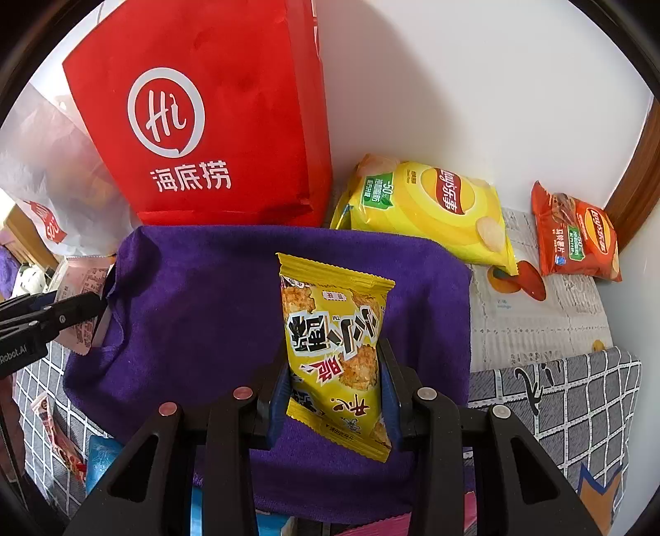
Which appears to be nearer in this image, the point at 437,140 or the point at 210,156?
the point at 210,156

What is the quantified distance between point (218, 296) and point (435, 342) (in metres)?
0.182

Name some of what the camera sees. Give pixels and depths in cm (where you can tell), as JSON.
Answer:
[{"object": "purple towel", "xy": [198, 313], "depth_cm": 20.2}, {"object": "grid cloth", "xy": [577, 403]}, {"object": "pink packet", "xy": [78, 289]}, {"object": "yellow rice-cracker packet", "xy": [334, 351], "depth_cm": 9.2}, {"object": "orange crisp bag", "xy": [577, 239]}, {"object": "yellow crisp bag", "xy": [433, 210], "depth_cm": 21.2}]

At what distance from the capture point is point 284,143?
0.489 feet

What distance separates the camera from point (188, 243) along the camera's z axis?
0.226 m

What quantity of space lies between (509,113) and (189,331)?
38.6 centimetres

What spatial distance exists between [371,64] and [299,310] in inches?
9.20

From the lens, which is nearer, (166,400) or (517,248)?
(166,400)

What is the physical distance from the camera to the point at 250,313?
0.660 ft

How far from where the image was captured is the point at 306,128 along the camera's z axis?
0.145 metres

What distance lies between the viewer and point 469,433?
61 mm

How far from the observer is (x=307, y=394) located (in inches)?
3.63

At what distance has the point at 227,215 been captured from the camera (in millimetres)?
211

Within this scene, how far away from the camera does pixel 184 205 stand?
209 millimetres

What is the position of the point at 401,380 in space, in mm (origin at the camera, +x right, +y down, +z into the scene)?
(24, 36, 84)

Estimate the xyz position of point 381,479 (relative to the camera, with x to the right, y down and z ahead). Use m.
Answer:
(0.030, 0.129, 0.126)

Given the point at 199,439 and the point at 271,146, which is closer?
the point at 199,439

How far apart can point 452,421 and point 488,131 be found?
0.937 feet
